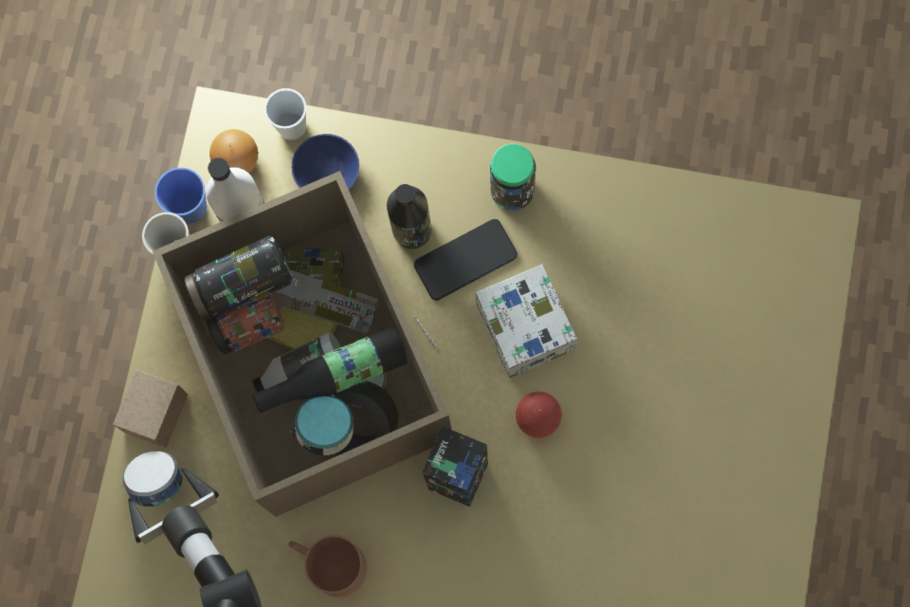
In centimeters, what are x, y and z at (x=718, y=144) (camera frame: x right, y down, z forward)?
(53.4, -32.2, 330.0)

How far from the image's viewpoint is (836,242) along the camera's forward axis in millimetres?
2585

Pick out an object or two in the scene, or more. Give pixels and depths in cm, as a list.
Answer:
- bowl (324,159): 263.8 cm
- cup (286,113): 265.3 cm

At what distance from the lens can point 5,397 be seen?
322.1 cm

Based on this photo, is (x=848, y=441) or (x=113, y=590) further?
(x=848, y=441)

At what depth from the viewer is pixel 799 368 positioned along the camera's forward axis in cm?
253.9

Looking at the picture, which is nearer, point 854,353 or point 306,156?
point 306,156

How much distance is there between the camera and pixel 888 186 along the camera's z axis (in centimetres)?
326.9

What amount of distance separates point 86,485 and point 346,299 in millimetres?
946

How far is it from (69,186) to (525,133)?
0.937m

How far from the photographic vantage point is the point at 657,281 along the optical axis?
2.579m

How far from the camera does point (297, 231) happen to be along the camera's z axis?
2.551 m

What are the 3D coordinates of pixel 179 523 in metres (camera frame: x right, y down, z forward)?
(-0.398, 0.317, 2.349)

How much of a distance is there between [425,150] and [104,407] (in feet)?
3.188

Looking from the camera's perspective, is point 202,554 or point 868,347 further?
point 868,347

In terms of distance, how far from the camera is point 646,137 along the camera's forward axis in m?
3.308

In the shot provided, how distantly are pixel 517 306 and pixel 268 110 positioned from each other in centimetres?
51.1

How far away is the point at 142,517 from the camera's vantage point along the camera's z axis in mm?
2400
